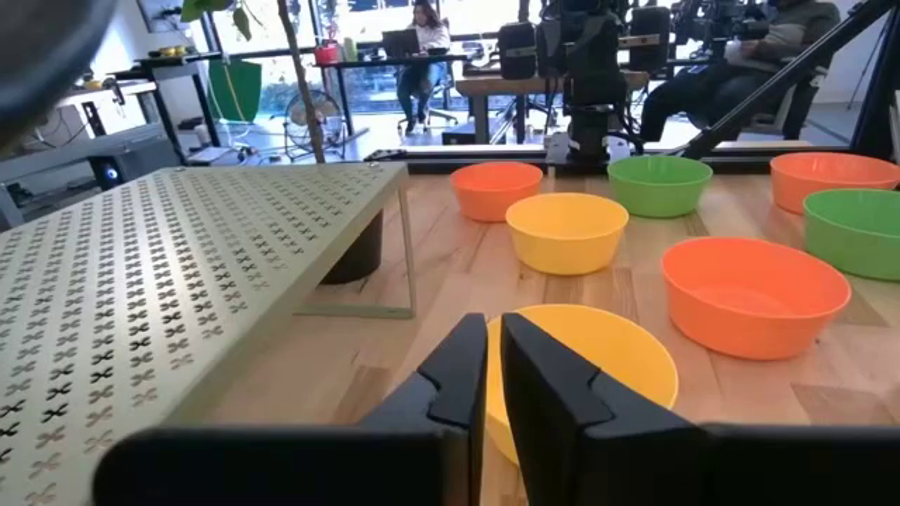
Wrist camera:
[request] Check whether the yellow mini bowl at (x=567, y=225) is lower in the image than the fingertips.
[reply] No
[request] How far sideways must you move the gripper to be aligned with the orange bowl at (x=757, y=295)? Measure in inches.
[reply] Right by 10 inches
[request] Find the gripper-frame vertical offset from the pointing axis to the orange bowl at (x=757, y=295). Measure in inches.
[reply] Down by 4 inches
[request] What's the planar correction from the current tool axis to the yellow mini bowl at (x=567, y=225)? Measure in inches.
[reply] Right by 5 inches and down by 3 inches
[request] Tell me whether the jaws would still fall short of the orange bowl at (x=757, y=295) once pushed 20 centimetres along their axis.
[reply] Yes
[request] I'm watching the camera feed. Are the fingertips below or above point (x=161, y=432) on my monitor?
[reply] Above
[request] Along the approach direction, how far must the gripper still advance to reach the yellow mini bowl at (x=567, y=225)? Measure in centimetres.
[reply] 39 centimetres
